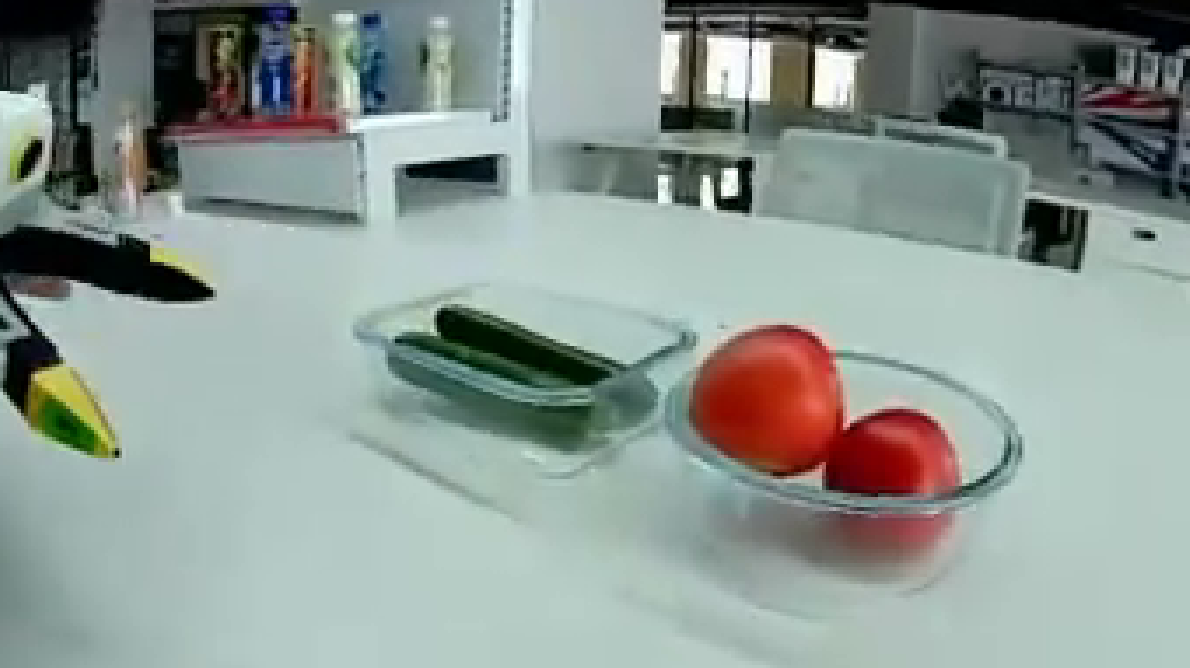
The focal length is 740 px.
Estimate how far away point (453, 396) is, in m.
0.486
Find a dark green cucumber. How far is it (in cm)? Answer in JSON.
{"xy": [463, 327], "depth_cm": 48.7}
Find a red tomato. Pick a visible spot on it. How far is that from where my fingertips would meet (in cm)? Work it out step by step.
Where the fingertips would meet: at (703, 650), depth: about 12.8 cm
Red tomato: at (764, 389), depth: about 31.8 cm
Forward = object depth - fingertip depth = 31.8 - 12.8 = 19.0 cm
Right of the fingertips: about 4.2 cm
Down from the fingertips: about -3.8 cm
Total distance = sqrt(forward^2 + right^2 + down^2) = sqrt(19.0^2 + 4.2^2 + (-3.8)^2) = 19.8 cm
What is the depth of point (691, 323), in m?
0.667
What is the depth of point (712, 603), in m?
0.301
